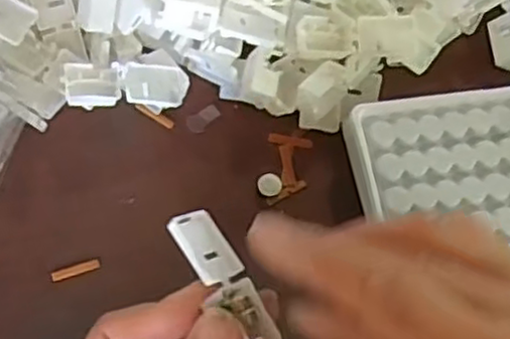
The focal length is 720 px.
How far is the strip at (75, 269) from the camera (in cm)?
33.3
